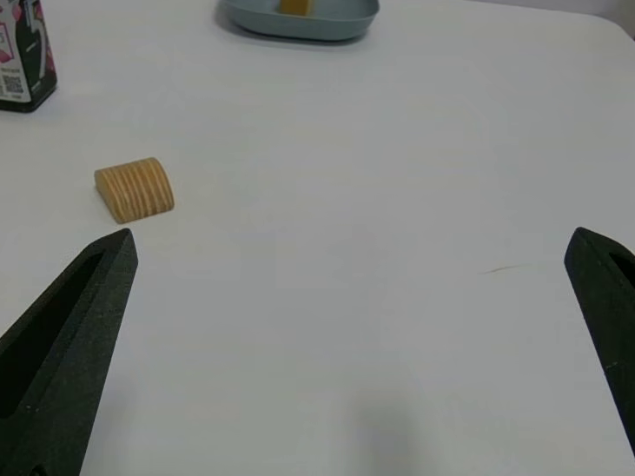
Would the tiny light-brown wooden cube seen at <132, 183> go between two walls 7 cm apart? Answer yes or no.
Yes
What distance separates the tiny light-brown wooden cube seen at <132, 183> from the grey-blue dish seen at <333, 5>?
33.2 cm
Give me the range from the camera to the tiny light-brown wooden cube seen at <132, 183>.
27.9 cm
